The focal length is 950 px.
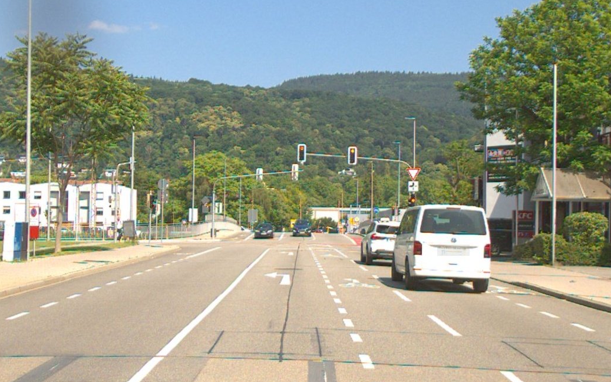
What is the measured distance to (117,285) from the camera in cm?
2241

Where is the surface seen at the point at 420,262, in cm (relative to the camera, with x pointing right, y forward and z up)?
(263, 2212, -156)

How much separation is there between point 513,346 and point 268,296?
7533 mm

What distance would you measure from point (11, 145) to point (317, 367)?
1265 inches

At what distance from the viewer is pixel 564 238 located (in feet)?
133

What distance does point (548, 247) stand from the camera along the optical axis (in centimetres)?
3587

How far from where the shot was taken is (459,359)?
1101cm

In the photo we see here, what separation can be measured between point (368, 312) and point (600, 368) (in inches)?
224

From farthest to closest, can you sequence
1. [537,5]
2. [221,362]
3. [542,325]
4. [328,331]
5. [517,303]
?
[537,5] → [517,303] → [542,325] → [328,331] → [221,362]

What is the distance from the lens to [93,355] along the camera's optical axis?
10.5 m

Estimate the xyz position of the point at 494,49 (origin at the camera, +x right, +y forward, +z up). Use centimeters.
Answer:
(783, 4055, 559)

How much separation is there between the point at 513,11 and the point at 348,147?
21.2 metres

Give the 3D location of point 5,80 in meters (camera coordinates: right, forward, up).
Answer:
(-12.00, 37.40, 4.24)

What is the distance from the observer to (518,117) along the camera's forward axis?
4195 cm

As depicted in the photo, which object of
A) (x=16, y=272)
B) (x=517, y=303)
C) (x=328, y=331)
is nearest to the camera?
(x=328, y=331)

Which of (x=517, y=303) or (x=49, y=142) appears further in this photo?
(x=49, y=142)

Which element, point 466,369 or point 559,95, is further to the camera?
point 559,95

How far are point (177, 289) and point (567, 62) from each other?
2278 centimetres

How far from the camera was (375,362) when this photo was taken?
1058cm

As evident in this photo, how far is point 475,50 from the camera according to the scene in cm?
4004

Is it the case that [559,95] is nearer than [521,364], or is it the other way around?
[521,364]

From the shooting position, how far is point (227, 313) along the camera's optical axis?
1542 cm

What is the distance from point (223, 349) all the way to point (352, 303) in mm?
7004
